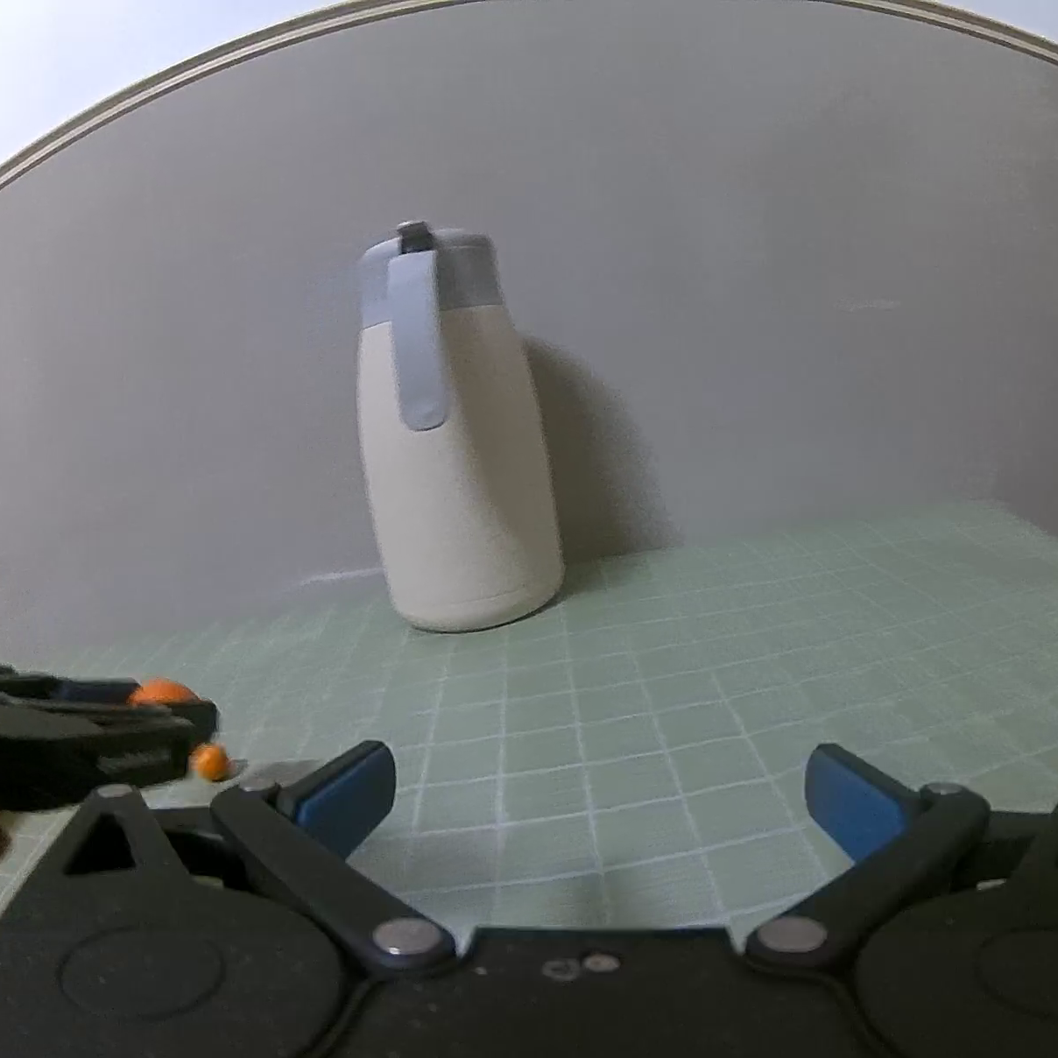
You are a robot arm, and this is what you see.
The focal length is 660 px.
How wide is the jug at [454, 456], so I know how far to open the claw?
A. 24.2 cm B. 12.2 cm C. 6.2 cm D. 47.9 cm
B

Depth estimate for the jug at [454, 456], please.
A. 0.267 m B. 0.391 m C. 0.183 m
B

